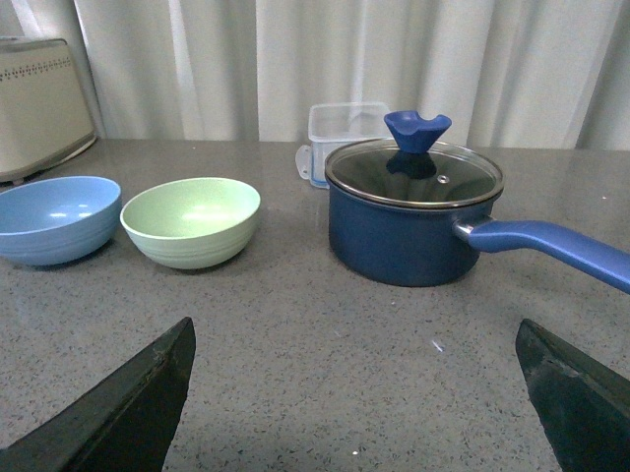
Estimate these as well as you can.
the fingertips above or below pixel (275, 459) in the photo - above
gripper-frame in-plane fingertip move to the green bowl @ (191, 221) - left 147 millimeters, down 130 millimeters
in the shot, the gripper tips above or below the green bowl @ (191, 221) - below
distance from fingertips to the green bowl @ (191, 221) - 368 millimeters
